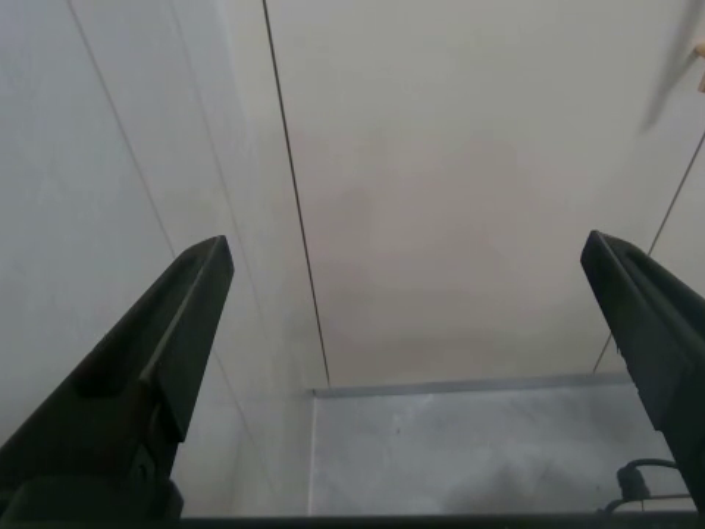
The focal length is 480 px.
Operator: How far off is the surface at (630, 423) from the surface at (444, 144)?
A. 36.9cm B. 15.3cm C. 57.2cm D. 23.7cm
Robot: C
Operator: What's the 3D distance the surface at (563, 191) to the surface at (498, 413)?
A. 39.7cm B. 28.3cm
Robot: A
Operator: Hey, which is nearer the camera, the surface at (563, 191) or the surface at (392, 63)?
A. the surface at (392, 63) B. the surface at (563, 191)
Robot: A
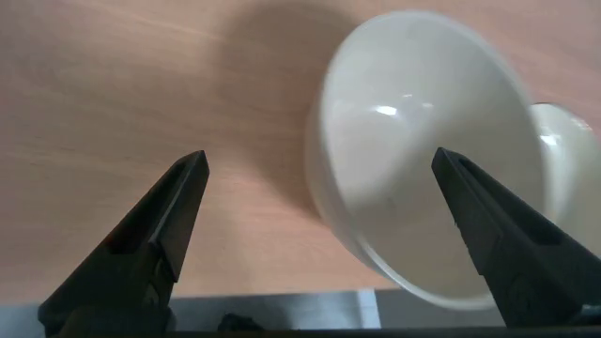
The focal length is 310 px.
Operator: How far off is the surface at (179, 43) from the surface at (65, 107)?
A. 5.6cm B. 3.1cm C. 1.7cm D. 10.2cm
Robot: A
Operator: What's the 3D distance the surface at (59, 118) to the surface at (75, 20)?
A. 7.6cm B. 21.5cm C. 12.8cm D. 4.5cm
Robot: D
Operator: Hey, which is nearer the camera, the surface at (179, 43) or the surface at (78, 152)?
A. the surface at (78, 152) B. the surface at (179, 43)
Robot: A
